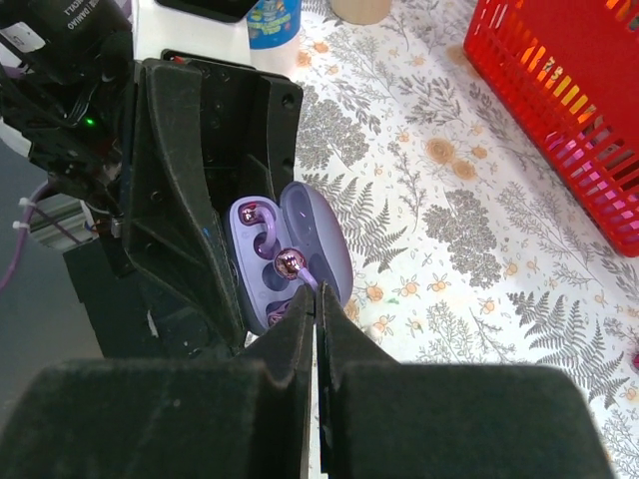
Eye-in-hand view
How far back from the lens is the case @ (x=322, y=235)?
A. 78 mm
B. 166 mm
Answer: B
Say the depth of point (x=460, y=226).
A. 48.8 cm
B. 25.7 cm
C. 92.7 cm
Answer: A
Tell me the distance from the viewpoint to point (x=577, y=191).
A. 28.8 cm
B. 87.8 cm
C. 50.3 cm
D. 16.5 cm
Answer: C
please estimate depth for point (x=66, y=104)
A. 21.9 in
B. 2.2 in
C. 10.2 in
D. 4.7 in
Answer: C
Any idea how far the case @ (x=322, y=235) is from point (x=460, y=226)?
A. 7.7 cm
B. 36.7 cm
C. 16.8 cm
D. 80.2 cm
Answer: B
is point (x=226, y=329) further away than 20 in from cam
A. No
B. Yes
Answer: A
